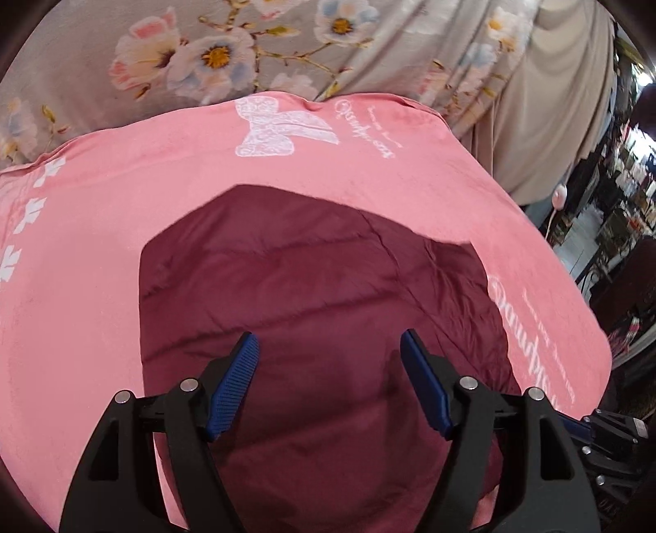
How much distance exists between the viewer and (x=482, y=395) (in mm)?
62

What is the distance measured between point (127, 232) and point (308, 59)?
21.87 inches

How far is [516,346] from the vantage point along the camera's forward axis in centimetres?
24.1

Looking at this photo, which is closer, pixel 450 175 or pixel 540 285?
pixel 540 285

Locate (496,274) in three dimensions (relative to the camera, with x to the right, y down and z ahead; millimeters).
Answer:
(250, 12, 312)

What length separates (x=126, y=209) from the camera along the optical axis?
0.286 metres

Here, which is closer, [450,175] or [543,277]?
[543,277]

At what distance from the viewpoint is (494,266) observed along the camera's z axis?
32.1 cm

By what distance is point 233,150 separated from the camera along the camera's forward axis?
1.328 feet

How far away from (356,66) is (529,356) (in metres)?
0.718

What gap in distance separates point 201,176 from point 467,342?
40.6 cm

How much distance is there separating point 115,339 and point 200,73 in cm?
56.5

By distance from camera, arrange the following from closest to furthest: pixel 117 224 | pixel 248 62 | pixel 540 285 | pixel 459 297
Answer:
pixel 459 297 < pixel 117 224 < pixel 540 285 < pixel 248 62

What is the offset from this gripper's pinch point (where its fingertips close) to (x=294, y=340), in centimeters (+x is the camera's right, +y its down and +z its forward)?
(-1.7, 0.4, -0.2)

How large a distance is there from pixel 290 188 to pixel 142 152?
0.350 metres

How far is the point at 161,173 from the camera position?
34.4 cm

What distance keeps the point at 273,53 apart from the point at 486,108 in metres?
0.633

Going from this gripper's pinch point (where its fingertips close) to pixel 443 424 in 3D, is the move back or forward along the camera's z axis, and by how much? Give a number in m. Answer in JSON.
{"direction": "back", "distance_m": 0.071}

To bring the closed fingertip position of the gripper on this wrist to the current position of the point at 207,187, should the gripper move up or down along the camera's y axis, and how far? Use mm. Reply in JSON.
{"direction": "up", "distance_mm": 151}

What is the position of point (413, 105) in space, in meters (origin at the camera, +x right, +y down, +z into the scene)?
(0.255, -0.472, 0.603)

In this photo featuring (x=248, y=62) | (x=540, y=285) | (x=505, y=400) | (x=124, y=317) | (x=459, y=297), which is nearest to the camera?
(x=505, y=400)

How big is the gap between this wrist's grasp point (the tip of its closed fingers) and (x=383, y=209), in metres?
0.265

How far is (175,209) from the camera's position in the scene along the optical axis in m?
0.298

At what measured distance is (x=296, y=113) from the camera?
0.523 meters

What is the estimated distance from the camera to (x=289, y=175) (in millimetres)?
371

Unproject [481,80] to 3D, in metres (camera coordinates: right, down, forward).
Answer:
(0.451, -0.541, 0.478)
